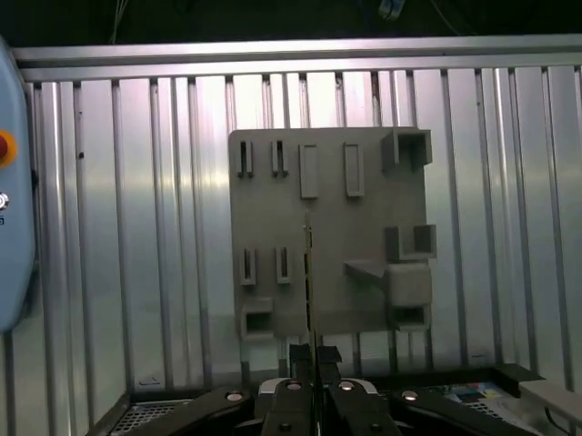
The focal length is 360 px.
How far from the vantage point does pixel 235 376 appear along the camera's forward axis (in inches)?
14.80

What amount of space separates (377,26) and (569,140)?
100.2 cm

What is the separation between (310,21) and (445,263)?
1.09 m

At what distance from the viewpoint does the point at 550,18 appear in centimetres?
127.7

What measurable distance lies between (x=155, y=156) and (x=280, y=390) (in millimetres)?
325

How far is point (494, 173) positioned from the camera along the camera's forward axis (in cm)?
39.9

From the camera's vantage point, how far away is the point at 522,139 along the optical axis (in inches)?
15.86

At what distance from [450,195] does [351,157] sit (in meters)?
0.12

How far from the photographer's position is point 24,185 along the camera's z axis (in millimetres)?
340

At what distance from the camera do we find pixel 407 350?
38.7 cm

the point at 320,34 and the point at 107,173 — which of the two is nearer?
the point at 107,173

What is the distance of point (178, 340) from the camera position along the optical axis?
374mm

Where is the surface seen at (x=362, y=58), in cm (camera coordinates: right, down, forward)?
(8.0, -18.2, 39.5)

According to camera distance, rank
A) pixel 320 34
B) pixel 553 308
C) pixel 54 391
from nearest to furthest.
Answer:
pixel 54 391 → pixel 553 308 → pixel 320 34

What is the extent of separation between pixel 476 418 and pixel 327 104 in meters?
0.35

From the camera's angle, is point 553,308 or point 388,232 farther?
point 553,308

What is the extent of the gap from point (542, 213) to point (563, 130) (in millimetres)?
100

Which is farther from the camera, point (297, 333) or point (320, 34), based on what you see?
point (320, 34)

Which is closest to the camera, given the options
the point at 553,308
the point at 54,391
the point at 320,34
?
the point at 54,391

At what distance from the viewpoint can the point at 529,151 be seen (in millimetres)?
403

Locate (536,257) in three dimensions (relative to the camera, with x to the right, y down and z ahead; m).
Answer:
(0.277, 0.038, 0.399)

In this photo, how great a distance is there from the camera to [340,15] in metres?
1.21

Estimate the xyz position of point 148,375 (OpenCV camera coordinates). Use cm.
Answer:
(-14.6, 15.8, 37.1)
